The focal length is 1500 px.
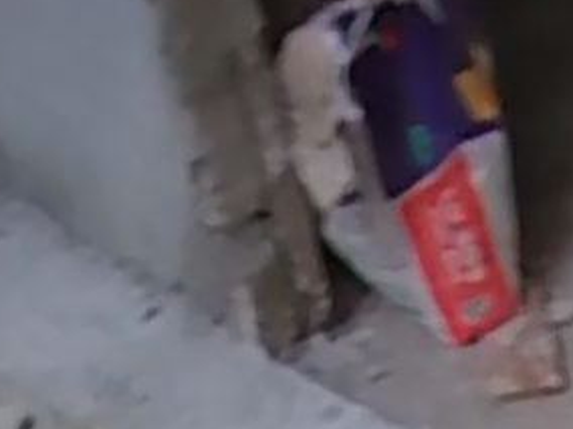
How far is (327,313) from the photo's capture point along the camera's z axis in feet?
6.52

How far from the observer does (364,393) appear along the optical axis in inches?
77.00

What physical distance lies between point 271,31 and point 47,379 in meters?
0.59

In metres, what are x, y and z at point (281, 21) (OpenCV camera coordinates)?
(-0.005, -0.222, 1.740)

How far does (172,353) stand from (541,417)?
1.532 ft

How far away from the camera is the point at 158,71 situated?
68.04 inches

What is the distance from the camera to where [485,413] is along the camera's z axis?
1.91 m

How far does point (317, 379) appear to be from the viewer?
6.442ft

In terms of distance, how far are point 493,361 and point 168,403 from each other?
413mm

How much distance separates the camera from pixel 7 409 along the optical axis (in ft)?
6.31

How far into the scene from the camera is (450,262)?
6.361ft

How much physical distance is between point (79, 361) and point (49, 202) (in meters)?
0.22

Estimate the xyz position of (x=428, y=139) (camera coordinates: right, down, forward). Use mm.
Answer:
(172, -90, 1820)

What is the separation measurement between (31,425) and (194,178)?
14.41 inches

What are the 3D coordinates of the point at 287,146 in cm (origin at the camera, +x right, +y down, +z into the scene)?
(0.2, -8.1, 178.7)

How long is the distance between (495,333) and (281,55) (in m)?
0.48

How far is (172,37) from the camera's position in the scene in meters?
1.71

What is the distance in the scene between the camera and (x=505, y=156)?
75.07 inches
